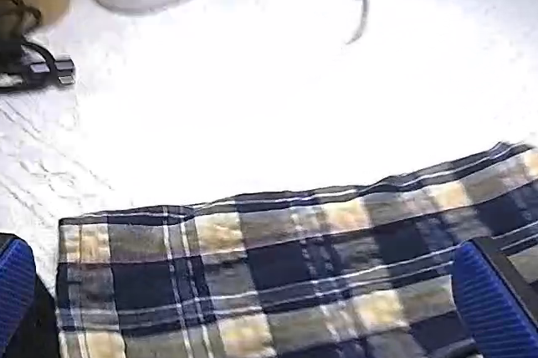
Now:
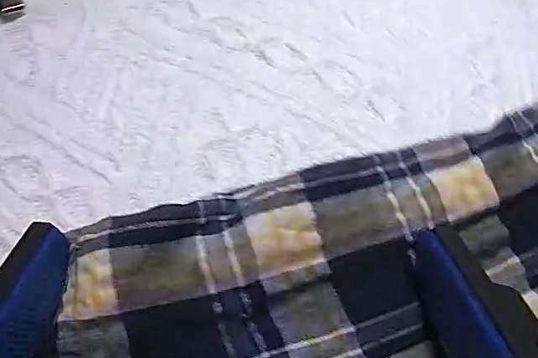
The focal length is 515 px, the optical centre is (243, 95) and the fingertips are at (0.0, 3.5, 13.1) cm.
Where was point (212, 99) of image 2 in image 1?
[193, 151]
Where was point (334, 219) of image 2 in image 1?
[253, 225]
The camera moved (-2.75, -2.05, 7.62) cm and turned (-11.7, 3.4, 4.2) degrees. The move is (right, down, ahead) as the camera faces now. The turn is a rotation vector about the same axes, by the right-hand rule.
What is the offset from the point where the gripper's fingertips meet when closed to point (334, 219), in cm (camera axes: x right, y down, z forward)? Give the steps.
Match in image 1: (253, 225)
Lens distortion: small
Corrected for the turn = (253, 225) rotated by (11.7, -3.4, -4.2) degrees = (228, 117)
Disparity in x = 228 − 334 = -106 px
Pixels from centre = 228 − 243 = -15 px
Depth = (focal length × move right − pixels from centre × move ahead) ÷ disparity = (515 × (-2.75) − (-15) × 7.62) ÷ (-106) = (-1416.25 − (-114.3)) ÷ (-106) = -1301.95 ÷ (-106) = 12.3 cm
Right of the camera ≈ 2.3 cm
Down from the camera ≈ 3.1 cm
Offset = (right, down, depth) − fingertips = (2.3, 3.1, 12.3) − (0.0, 3.5, 13.1) = (2.3, -0.4, -0.8) cm
If I closed now, would that point be between the fingertips? maybe
